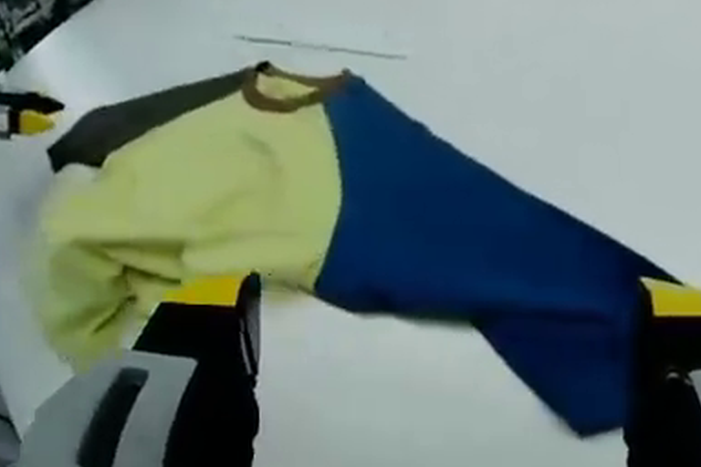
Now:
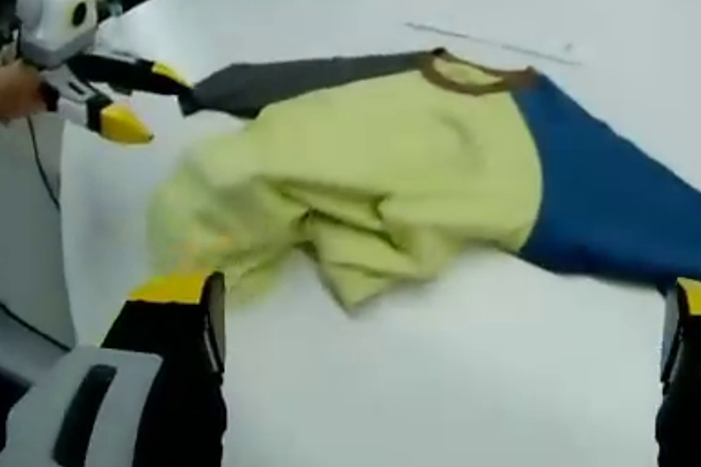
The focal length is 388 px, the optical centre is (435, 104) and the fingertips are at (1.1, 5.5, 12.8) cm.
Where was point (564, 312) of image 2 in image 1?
[362, 357]
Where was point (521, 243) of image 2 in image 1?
[312, 283]
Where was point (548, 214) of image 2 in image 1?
[341, 245]
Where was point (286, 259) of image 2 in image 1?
[124, 313]
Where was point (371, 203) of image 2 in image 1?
[176, 253]
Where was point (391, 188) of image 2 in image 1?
[188, 236]
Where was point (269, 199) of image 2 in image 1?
[88, 262]
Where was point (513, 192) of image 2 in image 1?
[309, 223]
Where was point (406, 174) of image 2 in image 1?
[206, 216]
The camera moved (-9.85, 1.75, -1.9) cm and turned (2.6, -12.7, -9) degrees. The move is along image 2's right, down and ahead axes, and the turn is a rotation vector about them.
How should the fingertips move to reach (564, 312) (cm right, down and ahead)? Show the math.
In image 1: (362, 357)
Lens distortion: too large to triangulate
Depth by eye ≈ 19.5 cm
Right of the camera ≈ 7.6 cm
Down from the camera ≈ 12.2 cm
Offset = (right, down, depth) − fingertips = (7.6, 12.2, 19.5) − (1.1, 5.5, 12.8) = (6.5, 6.7, 6.7) cm
Between the fingers? no
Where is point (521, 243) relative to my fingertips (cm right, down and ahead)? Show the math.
In image 1: (312, 283)
Lens distortion: too large to triangulate
Depth by eye ≈ 23.4 cm
Right of the camera ≈ 5.5 cm
Down from the camera ≈ 9.0 cm
Offset = (right, down, depth) − fingertips = (5.5, 9.0, 23.4) − (1.1, 5.5, 12.8) = (4.4, 3.5, 10.6) cm
Between the fingers? no
